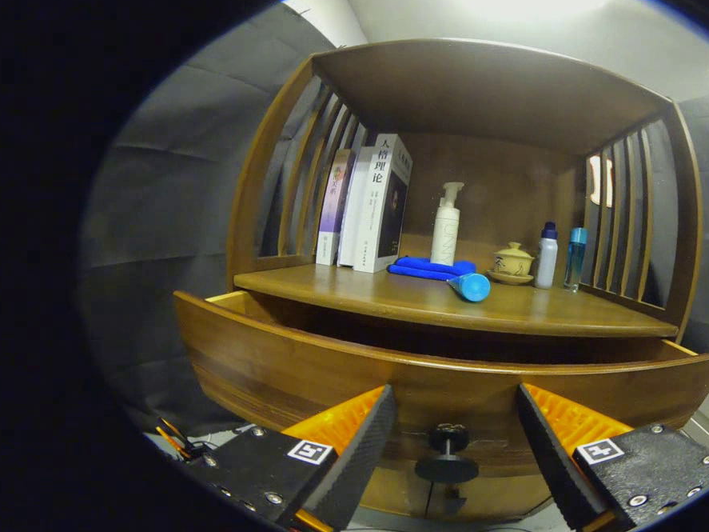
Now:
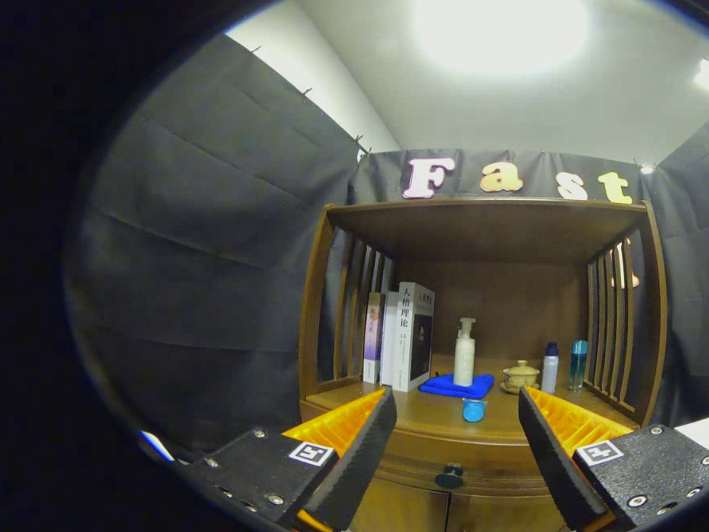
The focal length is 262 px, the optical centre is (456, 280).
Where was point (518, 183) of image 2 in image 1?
hidden
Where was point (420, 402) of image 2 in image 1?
[388, 285]
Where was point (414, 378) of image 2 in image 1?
[382, 256]
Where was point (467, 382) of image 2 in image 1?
[448, 261]
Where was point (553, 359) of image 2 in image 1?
[551, 242]
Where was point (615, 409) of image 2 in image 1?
[630, 308]
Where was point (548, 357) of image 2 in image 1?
[546, 239]
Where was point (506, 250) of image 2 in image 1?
[505, 119]
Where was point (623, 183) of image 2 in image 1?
hidden
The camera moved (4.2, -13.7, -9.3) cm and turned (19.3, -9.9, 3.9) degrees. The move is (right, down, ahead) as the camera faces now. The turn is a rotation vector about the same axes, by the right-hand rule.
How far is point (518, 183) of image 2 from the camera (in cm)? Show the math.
Same point in image 1: hidden, so can't triangulate
Estimated depth: about 128.7 cm
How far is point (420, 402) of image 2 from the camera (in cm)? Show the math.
Same point in image 1: (388, 285)
Lens distortion: too large to triangulate
Estimated depth: about 44.4 cm
